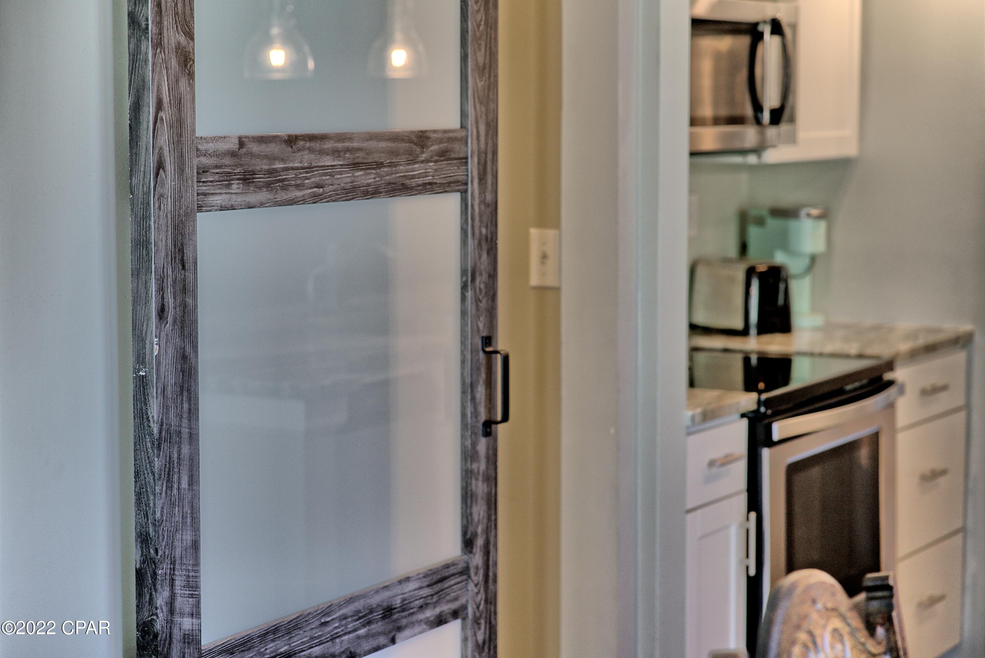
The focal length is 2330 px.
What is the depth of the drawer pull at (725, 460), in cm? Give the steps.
Opposite edges: (707, 466), (745, 453)
Real size: about 7.9 cm
Size in pixels = sqrt((745 - 707)^2 + (466 - 453)^2) = 40 px
Depth = focal length * real size / size in pixels = 2330 * 7.9 / 40 = 460.2 cm
